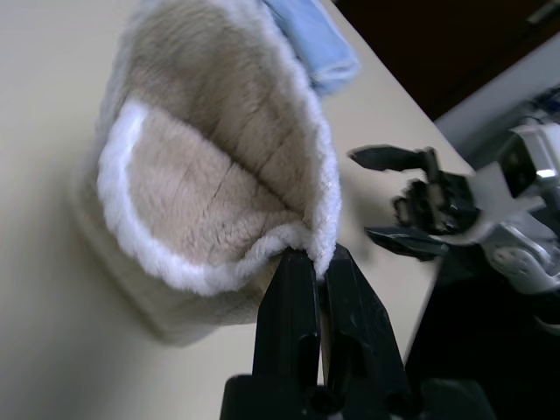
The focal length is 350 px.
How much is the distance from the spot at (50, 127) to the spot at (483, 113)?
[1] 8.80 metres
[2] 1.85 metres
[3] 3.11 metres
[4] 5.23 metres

[2] 1.85 metres

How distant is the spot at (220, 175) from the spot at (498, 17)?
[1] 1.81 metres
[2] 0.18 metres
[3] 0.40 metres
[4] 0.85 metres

[1] 1.81 metres

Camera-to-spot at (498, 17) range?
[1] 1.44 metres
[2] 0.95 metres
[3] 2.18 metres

[1] 1.44 metres

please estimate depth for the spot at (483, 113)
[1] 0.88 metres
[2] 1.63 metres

[2] 1.63 metres

